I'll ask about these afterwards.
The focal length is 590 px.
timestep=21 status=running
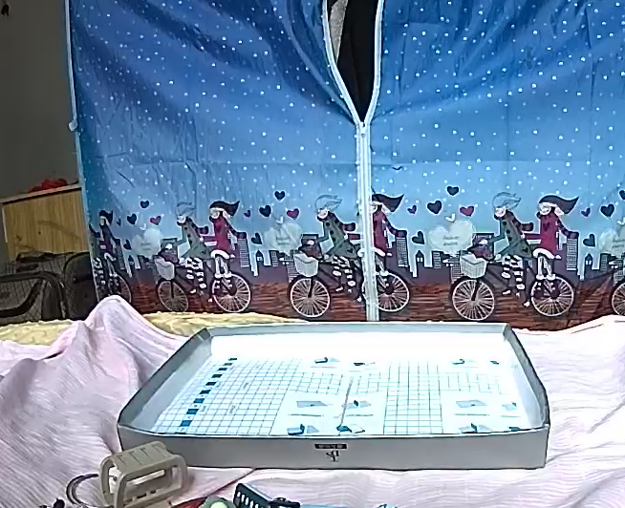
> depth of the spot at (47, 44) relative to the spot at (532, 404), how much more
Approximately 7.5 feet
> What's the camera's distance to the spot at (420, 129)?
Approximately 4.0 feet
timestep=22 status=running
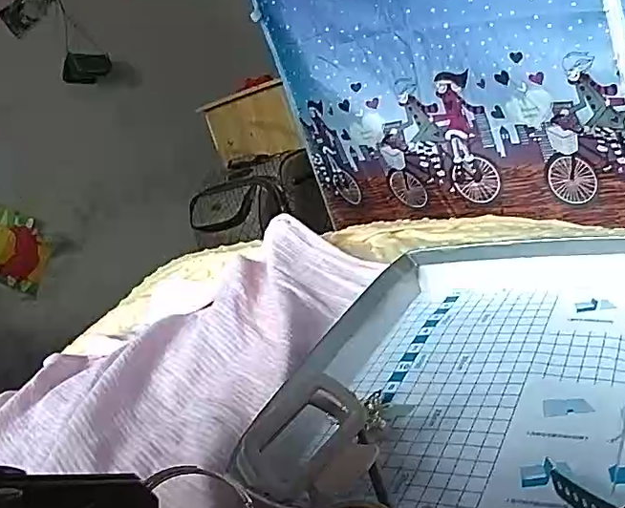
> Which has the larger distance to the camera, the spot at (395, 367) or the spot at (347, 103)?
The spot at (347, 103)
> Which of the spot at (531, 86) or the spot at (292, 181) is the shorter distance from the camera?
The spot at (531, 86)
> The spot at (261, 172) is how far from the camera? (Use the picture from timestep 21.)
Approximately 4.4 feet
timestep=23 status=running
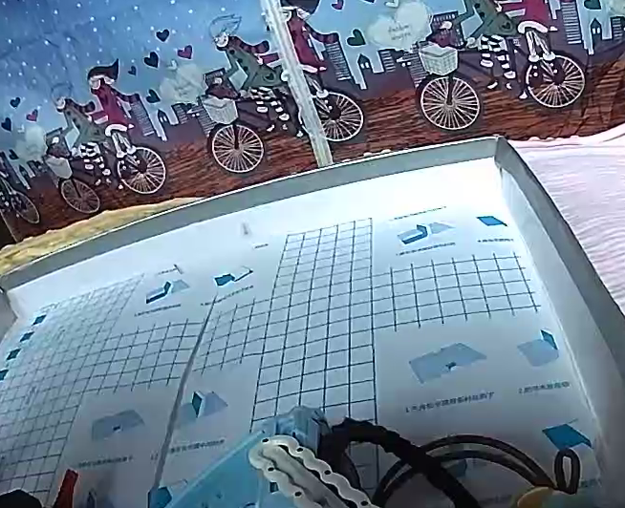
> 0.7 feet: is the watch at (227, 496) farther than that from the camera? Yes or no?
No
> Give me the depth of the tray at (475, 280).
Approximately 0.8 feet
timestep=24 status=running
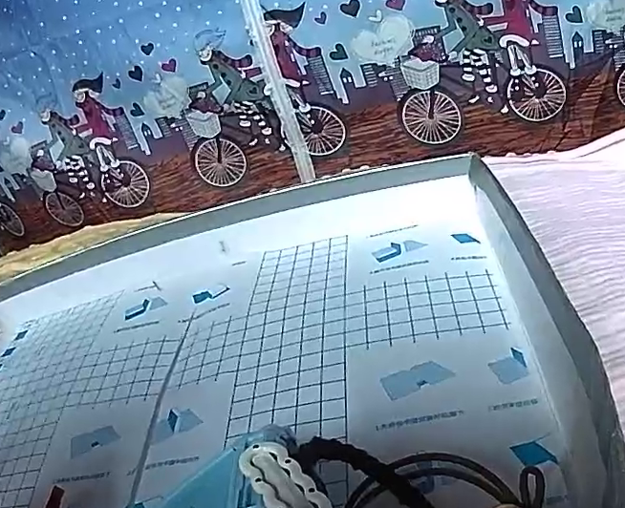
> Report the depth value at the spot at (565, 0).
Approximately 2.6 feet
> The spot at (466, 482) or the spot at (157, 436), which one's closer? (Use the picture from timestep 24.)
The spot at (466, 482)
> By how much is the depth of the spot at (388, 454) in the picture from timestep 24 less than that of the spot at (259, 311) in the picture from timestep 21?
3.9 feet
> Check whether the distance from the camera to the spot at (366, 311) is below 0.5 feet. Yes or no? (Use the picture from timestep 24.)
No
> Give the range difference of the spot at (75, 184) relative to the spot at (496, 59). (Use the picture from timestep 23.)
Approximately 0.9 feet
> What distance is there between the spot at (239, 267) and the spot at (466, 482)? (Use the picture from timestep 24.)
Approximately 0.7 feet
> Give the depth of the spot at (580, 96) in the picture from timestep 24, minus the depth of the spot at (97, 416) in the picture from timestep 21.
1.1 feet
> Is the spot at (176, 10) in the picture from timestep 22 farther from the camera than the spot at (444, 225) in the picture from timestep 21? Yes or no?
Yes
